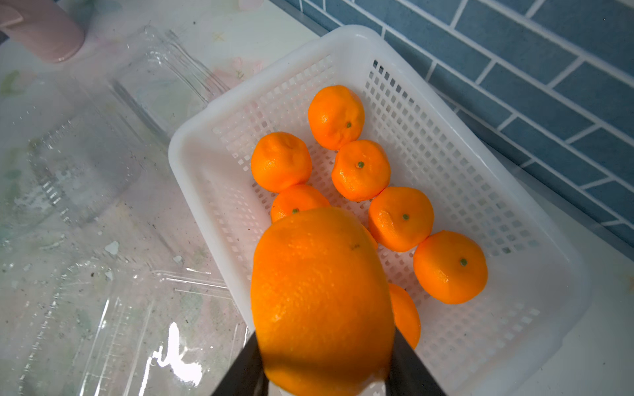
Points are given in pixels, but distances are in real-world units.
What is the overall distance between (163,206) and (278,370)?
0.357 metres

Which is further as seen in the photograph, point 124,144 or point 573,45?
point 124,144

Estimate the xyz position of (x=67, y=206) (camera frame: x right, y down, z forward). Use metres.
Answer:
(-0.400, 0.003, 0.352)

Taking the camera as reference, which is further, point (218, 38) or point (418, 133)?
point (218, 38)

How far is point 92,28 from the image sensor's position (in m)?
0.450

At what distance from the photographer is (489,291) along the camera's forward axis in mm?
251

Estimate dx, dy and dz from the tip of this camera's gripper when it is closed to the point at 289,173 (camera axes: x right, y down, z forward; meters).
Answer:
(-0.037, -0.084, 0.177)

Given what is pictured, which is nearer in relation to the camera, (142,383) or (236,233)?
(236,233)

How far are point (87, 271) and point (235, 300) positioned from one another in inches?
11.42

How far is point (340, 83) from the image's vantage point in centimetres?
30.3

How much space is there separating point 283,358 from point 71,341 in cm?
41.5

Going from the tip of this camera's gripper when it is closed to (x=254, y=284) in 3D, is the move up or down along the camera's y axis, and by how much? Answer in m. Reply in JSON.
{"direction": "up", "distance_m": 0.023}

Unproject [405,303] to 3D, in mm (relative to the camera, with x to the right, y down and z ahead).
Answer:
(91, 97, 233)

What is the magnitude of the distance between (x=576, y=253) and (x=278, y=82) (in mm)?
340

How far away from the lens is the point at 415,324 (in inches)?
8.97

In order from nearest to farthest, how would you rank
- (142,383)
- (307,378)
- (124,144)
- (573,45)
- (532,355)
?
(307,378) → (532,355) → (573,45) → (142,383) → (124,144)

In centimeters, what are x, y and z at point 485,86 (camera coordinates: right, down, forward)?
(21.8, -14.3, 29.2)

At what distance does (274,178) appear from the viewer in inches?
10.56

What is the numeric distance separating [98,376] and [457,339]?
442 mm

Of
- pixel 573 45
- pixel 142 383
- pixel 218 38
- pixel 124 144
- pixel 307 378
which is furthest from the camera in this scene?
pixel 218 38

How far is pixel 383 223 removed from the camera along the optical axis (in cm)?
25.6

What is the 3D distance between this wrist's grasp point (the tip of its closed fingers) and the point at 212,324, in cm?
26.6

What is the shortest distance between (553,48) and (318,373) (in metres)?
0.338

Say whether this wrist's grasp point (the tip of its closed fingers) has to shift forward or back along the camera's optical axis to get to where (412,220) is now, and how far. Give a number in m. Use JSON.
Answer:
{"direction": "forward", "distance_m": 0.159}

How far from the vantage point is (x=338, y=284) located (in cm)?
7.5

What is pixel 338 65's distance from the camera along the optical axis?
285mm

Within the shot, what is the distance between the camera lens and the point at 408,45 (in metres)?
0.331
